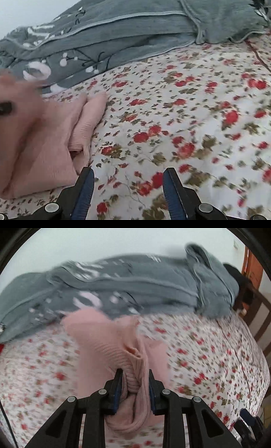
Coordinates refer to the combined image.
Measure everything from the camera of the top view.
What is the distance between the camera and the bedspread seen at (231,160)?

Depth: 7.3in.

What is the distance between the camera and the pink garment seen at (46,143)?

Depth: 10.0in.

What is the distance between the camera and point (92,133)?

Depth: 12.3in.

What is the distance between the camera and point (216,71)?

Depth: 13.8in.

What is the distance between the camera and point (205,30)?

Depth: 16.7in.

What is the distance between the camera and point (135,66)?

Depth: 18.4in.

